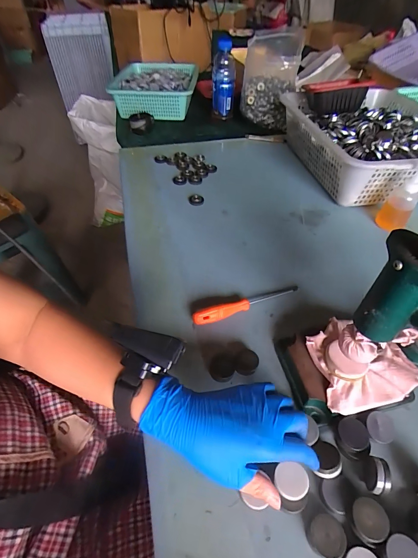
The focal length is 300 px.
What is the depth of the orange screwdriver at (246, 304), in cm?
45.7
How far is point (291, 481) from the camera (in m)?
0.291
